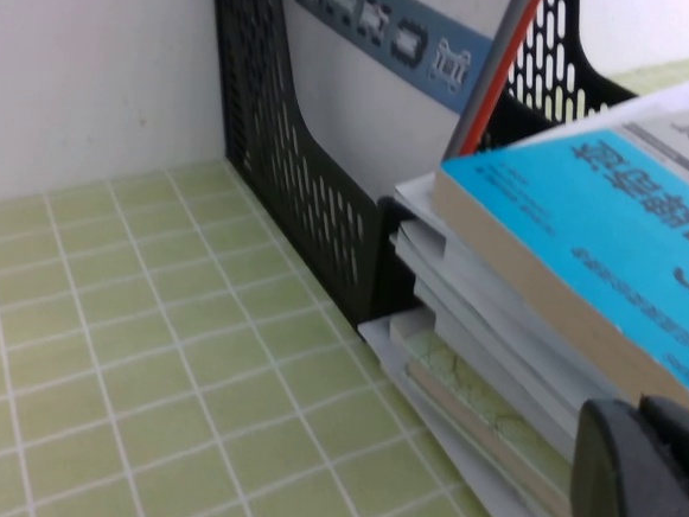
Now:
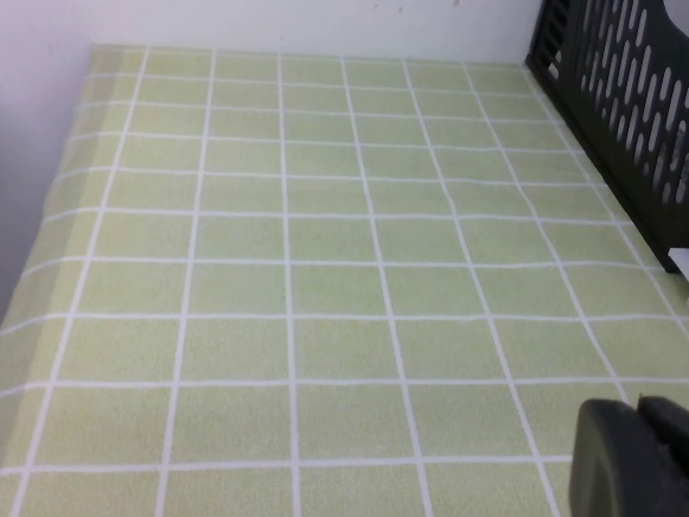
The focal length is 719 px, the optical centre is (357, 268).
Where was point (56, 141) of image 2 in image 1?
out of view
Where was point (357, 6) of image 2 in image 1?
[46, 146]
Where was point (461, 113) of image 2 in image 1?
[172, 227]
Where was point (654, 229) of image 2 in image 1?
[347, 306]
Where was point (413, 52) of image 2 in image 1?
[116, 172]
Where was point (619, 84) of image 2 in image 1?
[294, 184]
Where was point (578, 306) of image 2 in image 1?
[293, 401]
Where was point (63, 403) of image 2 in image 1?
out of view
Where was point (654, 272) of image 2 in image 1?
[352, 345]
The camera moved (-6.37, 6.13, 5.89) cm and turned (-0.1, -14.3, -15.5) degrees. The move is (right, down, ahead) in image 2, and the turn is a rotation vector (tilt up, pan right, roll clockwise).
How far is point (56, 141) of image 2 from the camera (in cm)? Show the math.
Same point in image 1: out of view, so can't triangulate
Depth by eye: about 58.5 cm
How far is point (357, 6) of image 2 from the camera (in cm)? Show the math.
Same point in image 1: (46, 146)
Lens distortion: small
With the camera's turn undone = (46, 146) rotated by (0.1, 14.3, 15.5) degrees = (280, 102)
Shift in y = 102 - 6 = 96 px
Pixels from centre = 102 - 268 = -166 px
Depth = (focal length * move down - pixels from centre * move ahead) / shift = (719 * 6.13 - (-166) * 5.89) / 96 = (4407.47 - (-977.74)) / 96 = 5385.21 / 96 = 56.1 cm
